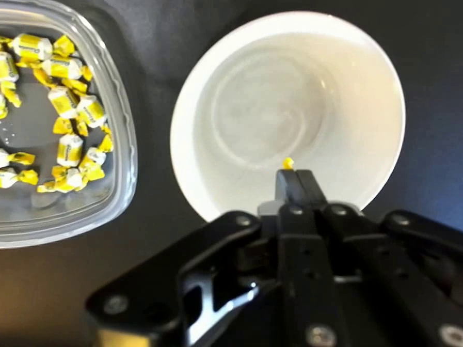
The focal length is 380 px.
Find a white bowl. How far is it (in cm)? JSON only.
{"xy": [290, 93], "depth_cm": 31.2}
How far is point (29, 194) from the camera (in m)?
0.325
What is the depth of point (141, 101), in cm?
31.3
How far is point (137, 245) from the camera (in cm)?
36.6
